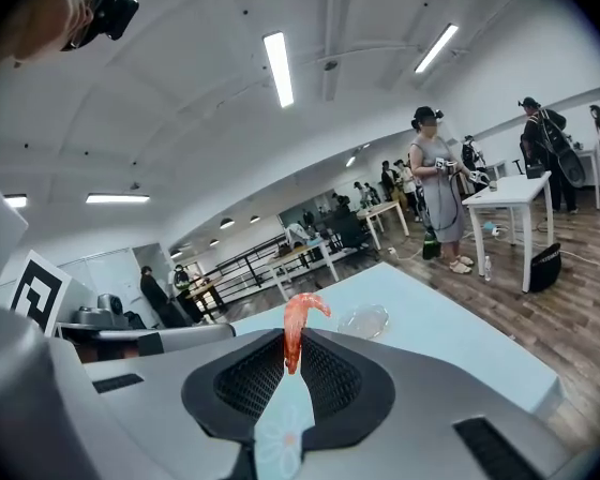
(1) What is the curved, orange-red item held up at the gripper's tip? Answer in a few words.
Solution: A shrimp
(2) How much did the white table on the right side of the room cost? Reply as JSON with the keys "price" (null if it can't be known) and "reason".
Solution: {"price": null, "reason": "The photo doesn't show what the table cost."}
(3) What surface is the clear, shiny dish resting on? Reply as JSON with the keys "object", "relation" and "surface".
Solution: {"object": "clear dish", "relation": "on", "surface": "pale blue-white tabletop"}
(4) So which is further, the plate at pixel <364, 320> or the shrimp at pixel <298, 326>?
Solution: the plate
